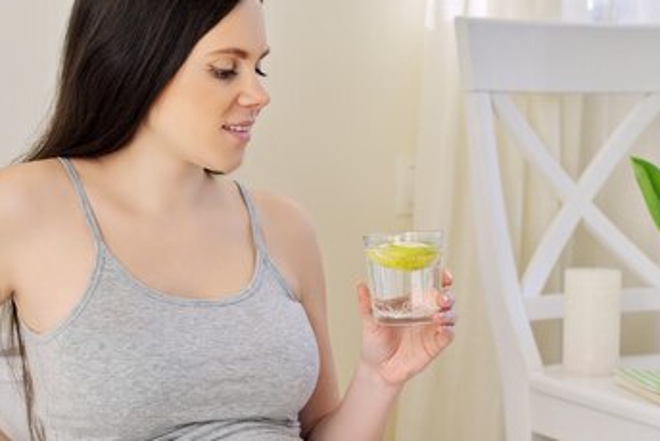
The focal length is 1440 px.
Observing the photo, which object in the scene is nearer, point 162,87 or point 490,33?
point 162,87

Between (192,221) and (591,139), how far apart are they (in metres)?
1.12

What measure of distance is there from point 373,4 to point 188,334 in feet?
3.38

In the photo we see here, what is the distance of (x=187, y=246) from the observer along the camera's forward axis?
1.59m

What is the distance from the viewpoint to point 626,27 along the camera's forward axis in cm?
236

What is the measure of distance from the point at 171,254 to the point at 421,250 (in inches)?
11.5

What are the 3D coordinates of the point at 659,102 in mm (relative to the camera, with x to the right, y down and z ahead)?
(547, -196, 2425)

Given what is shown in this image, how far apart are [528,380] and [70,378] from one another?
0.88 metres

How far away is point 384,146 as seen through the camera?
2.44 meters

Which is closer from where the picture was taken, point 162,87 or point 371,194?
point 162,87

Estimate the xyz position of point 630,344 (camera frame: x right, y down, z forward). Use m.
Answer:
(0.53, 0.22, 2.56)

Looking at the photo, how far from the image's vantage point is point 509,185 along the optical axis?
8.02 feet

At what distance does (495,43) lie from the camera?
2.25 meters

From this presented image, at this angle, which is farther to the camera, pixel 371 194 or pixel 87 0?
pixel 371 194

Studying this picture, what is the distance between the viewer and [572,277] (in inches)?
84.2

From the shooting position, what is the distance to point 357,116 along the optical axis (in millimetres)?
2391

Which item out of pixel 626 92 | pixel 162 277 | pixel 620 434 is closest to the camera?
pixel 162 277

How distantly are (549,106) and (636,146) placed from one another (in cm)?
21

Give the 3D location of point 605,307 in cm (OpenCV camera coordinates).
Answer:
(41, 13, 214)

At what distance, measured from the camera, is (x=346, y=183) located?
2385 millimetres

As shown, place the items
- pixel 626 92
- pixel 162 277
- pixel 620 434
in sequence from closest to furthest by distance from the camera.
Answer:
pixel 162 277 < pixel 620 434 < pixel 626 92

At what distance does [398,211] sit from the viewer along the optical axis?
245cm

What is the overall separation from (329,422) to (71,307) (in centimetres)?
36
